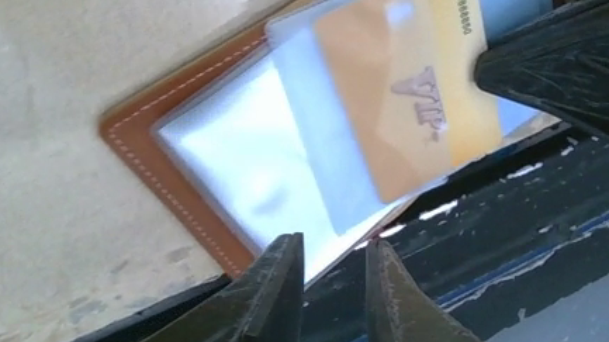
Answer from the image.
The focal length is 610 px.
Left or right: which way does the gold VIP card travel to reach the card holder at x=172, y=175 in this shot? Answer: left
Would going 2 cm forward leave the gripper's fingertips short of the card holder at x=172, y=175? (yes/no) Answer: yes
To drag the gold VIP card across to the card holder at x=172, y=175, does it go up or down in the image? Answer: down
